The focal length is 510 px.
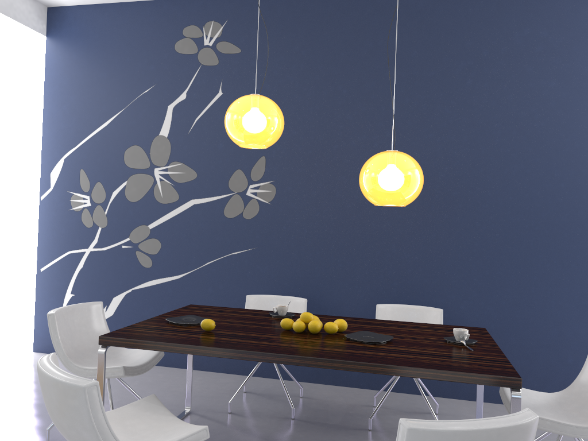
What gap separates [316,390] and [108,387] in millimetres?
1794

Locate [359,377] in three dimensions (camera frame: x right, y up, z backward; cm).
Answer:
(57, -136, -441)

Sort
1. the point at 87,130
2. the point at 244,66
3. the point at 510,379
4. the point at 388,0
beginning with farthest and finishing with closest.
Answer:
the point at 87,130 → the point at 244,66 → the point at 388,0 → the point at 510,379

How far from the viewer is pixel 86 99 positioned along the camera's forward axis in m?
5.05

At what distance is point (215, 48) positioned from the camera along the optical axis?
475 centimetres

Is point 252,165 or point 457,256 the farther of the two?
point 252,165

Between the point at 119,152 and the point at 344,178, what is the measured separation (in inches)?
87.7

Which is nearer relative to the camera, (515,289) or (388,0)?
(515,289)

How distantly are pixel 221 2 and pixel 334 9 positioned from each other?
3.51 ft

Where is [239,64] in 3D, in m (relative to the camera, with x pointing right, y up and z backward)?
(-0.51, 1.44, -4.70)

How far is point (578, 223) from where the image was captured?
4.03 meters

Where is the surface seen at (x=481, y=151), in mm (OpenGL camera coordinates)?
(1548, 571, -4204)

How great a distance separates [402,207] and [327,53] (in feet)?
4.99

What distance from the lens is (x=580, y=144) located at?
4.04 metres

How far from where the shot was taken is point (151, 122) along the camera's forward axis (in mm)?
4889

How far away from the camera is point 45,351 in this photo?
512 cm

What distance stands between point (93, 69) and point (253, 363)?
326 cm

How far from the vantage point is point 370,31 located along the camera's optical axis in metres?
4.43

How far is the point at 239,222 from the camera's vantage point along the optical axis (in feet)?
15.3

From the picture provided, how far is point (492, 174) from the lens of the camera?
418 centimetres

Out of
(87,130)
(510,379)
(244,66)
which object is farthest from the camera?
(87,130)

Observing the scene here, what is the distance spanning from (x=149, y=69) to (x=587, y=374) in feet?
14.2

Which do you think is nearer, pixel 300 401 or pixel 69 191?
pixel 300 401
